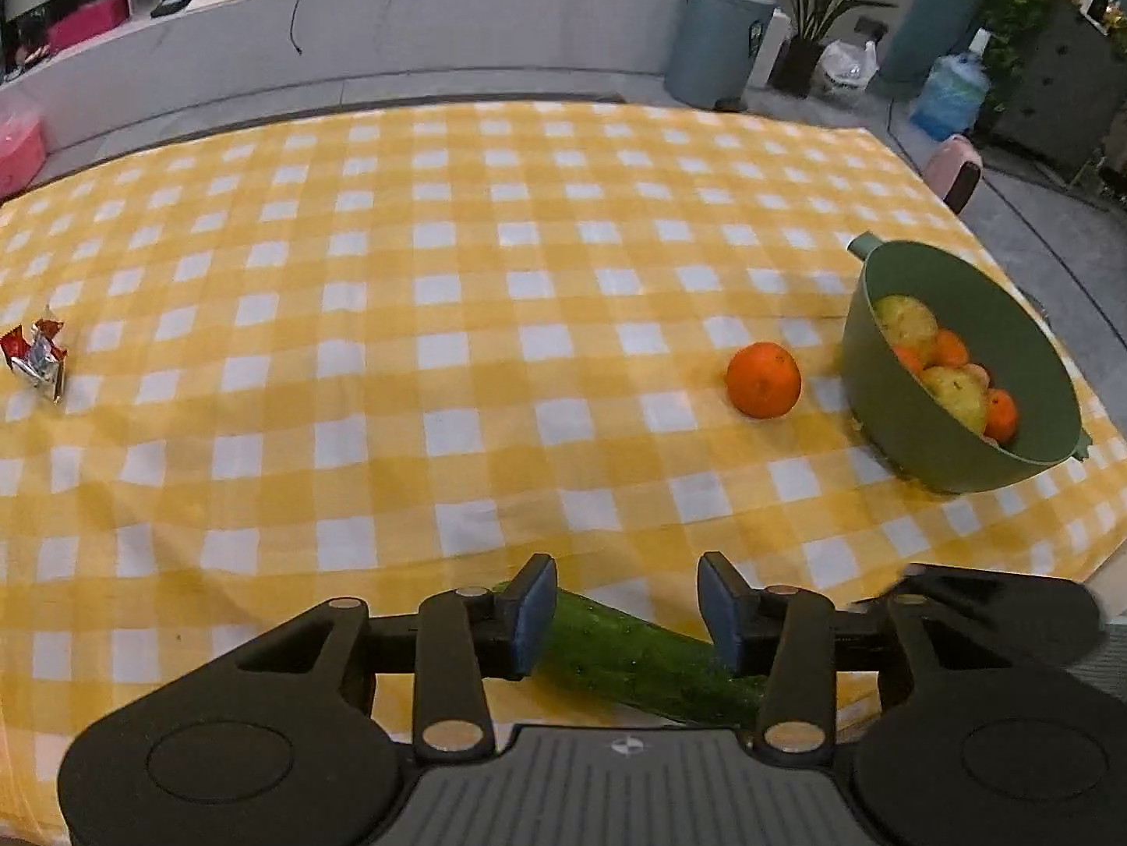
Could you check which is nearer to the camera, the grey bin or the green cucumber?
Answer:
Between the green cucumber and the grey bin, the nearer to the camera turns out to be the green cucumber.
would the orange seen at 764,377 be more than 2 centimetres across
Answer:
Yes.
What's the camera depth reading for the orange seen at 764,377? A rough figure will do.
Answer:
As far as I can tell, the orange seen at 764,377 is 33 centimetres from the camera.
